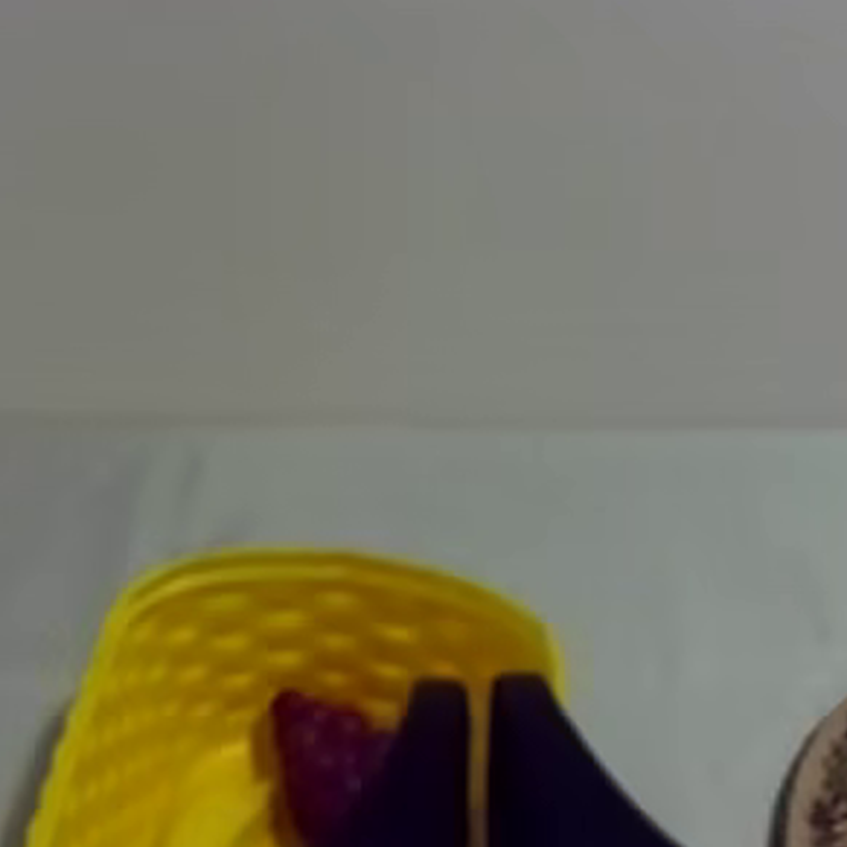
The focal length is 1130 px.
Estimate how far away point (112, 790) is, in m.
0.436
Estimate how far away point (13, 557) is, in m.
0.666
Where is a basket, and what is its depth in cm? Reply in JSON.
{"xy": [132, 778], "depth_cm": 45.6}
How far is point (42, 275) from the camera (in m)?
0.721
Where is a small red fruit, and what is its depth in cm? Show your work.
Pixel: (321, 743)
Edge pixels: (282, 808), (344, 705)
Size in pixels = √((344 - 282)² + (808 - 705)²) = 120 px
Actual size ≈ 5.6 cm
Distance from the camera = focal length × actual size / size in pixels = 1130 × 5.6 / 120 = 52.7 cm
